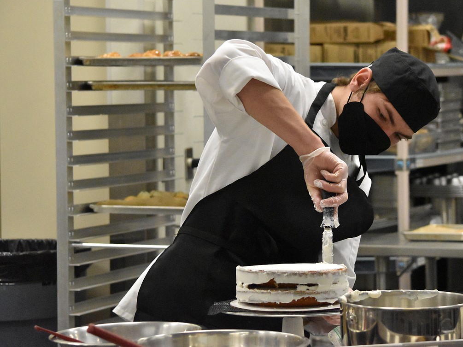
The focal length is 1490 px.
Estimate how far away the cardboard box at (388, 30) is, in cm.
790.2
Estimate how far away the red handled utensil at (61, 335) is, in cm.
225.6
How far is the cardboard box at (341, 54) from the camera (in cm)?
782.4
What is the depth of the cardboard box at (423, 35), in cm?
775.0
